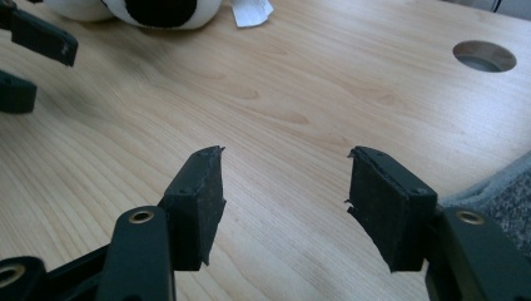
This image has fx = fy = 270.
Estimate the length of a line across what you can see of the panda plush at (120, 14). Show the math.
Real size ~ 18.2 cm
Opposite edges: (60, 14), (214, 14)
Size in the image = 214 - 60 = 154 px
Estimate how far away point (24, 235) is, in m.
0.168
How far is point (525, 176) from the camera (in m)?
0.148
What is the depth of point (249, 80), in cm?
24.4
